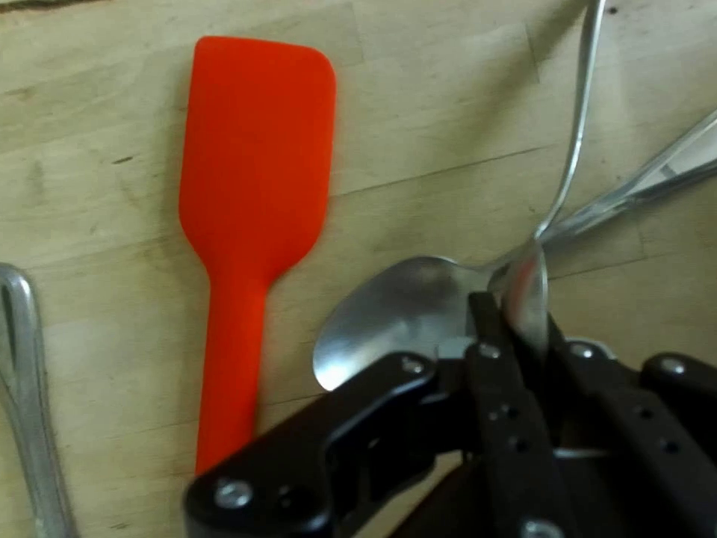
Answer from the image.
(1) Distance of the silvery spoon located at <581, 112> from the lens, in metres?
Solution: 0.190 meters
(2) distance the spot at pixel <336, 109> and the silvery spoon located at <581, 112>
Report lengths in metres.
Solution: 0.089 meters
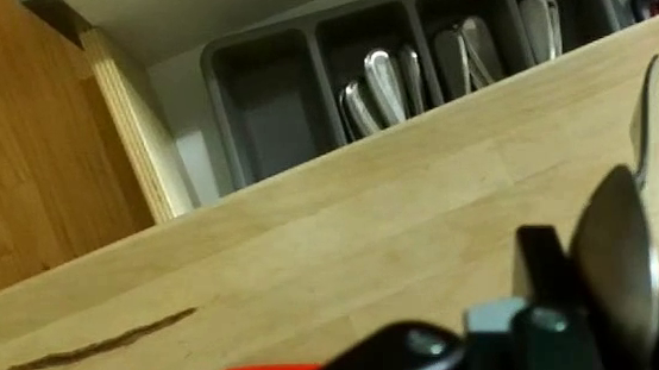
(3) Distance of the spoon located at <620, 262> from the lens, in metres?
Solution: 0.134 meters
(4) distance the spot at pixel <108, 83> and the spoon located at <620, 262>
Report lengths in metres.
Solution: 0.407 meters
